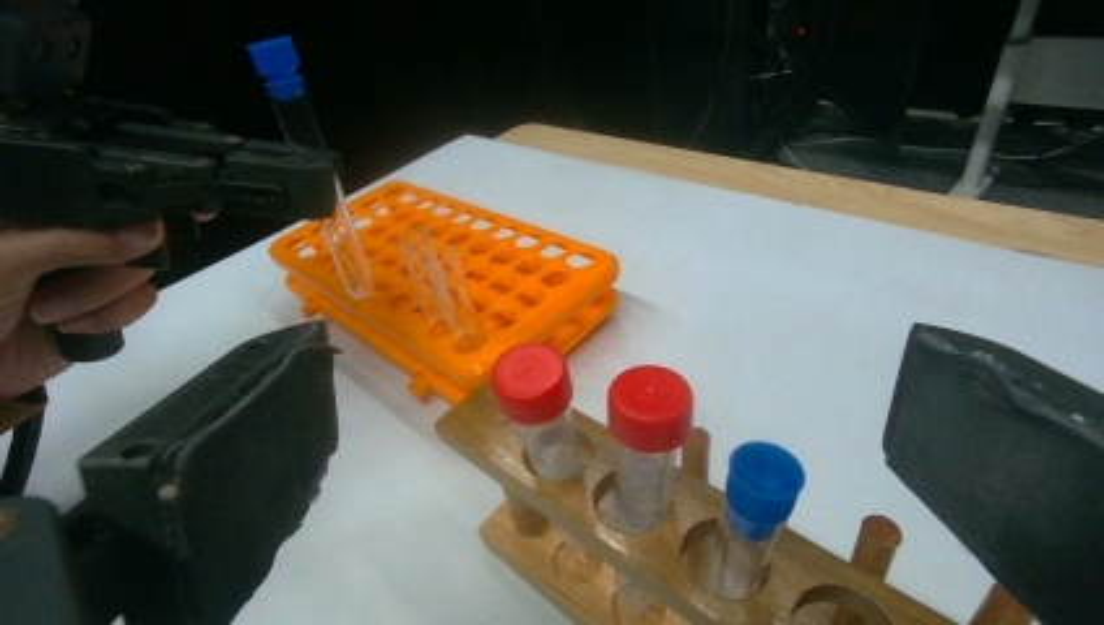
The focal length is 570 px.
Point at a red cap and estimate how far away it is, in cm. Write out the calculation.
Position in the image: (649, 389)
Edge pixels: (649, 365), (649, 451)
Size in pixels = 451 − 365 = 86 px
Real size ≈ 2.1 cm
Depth = focal length × real size / size in pixels = 570 × 2.1 / 86 = 13.9 cm
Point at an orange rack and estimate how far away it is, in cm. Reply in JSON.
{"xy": [537, 279], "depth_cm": 33.2}
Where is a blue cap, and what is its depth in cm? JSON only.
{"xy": [274, 55], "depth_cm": 21.7}
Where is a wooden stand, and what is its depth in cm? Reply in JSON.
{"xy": [566, 558], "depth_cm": 23.0}
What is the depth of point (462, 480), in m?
0.286
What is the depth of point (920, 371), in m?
0.077
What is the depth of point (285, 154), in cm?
23.6
